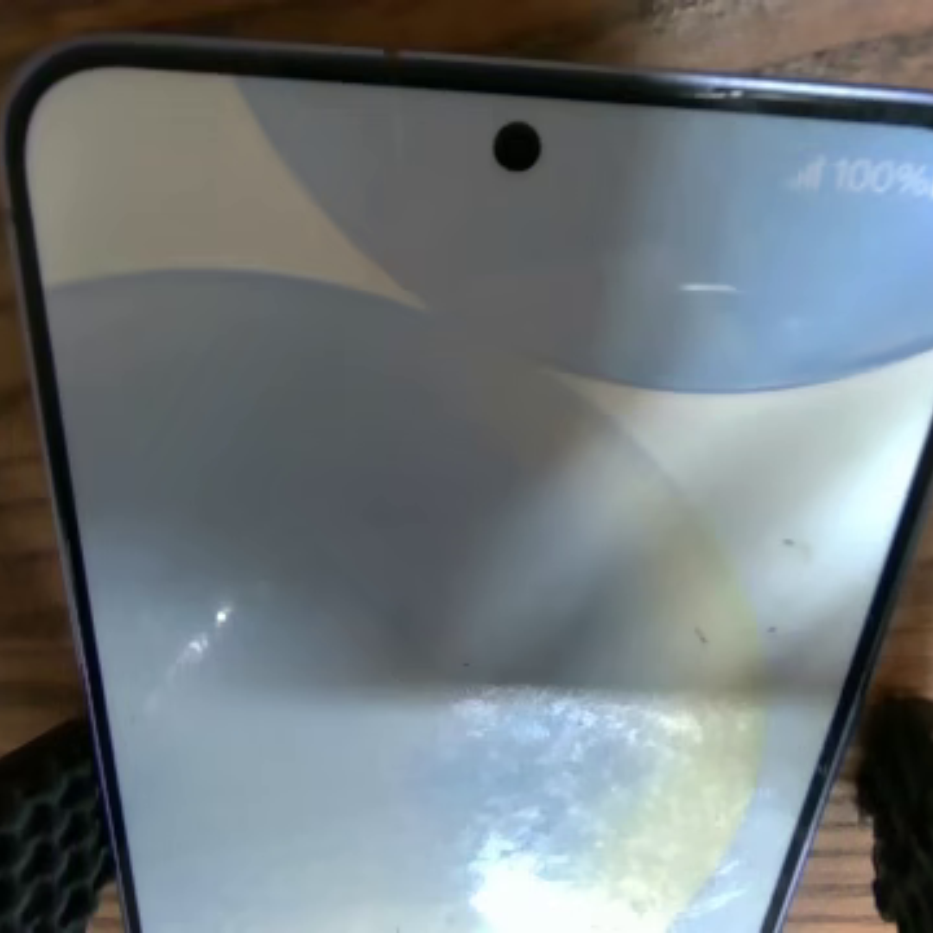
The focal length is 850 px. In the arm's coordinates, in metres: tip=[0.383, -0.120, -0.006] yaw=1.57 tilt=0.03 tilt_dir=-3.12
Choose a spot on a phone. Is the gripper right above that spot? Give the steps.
Phone: at (509, 327)
Spot straight below the gripper: (460, 765)
Gap right in the picture ≈ 0.003 m
Gap up in the picture ≈ 0.052 m
Picture right, in the arm's axes = (cos(yaw), sin(yaw)) = (cos(1.57), sin(1.57)) = (0.001, 1.000)
Picture up, in the arm's axes = (-sin(yaw), cos(yaw)) = (-1.000, 0.001)
Move = gap right * picture right + gap up * picture up = 0.003 * (0.001, 1.000) + 0.052 * (-1.000, 0.001) = (-0.052, 0.003) m
Target = tip + move = (0.383, -0.120) + (-0.052, 0.003) = (0.331, -0.117) m
Distance to move = sqrt((-0.052)^2 + 0.003^2) = 0.052 m
Lined up (within 0.02 m)? 0.052 >= 0.02, so no
